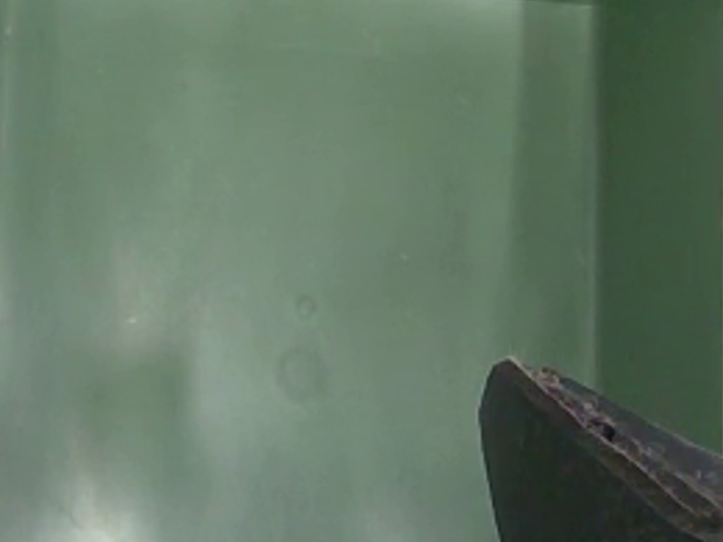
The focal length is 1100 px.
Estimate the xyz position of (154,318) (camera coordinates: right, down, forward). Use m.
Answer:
(-0.056, 0.013, 0.289)

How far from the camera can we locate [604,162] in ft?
1.09

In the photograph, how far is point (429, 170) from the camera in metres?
0.32

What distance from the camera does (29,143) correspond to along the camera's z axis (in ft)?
0.92

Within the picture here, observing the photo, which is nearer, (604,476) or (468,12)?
(604,476)

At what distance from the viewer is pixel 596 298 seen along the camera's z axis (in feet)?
1.09

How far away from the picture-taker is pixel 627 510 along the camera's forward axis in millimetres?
107

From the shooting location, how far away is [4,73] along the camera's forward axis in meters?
0.28

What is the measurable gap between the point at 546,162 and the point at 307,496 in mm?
120

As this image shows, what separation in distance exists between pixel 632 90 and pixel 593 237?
0.144 feet

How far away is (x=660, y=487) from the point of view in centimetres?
10.2

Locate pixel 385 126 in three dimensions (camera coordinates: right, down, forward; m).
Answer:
(0.006, -0.041, 0.315)

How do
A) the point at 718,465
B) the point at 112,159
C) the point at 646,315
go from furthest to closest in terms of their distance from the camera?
the point at 646,315, the point at 112,159, the point at 718,465

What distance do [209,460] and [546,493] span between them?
0.577ft

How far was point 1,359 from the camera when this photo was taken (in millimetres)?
274

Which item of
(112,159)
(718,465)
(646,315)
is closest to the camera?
(718,465)

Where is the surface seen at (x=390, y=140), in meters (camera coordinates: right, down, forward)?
(0.008, -0.037, 0.316)

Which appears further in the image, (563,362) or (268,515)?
(563,362)

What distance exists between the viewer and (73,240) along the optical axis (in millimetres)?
283

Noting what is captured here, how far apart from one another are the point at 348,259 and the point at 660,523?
212mm

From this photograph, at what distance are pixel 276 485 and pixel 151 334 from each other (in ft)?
0.17

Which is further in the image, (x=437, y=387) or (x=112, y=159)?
(x=437, y=387)
